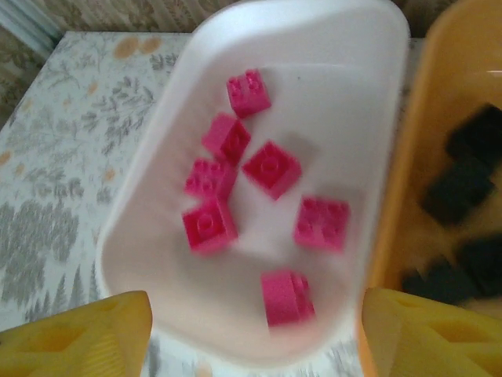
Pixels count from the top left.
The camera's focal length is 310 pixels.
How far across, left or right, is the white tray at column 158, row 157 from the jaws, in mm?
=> left by 71 mm
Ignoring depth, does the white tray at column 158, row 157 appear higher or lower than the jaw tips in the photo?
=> higher
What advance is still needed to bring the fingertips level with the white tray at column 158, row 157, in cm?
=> roughly 14.9 cm
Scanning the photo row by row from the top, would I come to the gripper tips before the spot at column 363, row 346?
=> yes
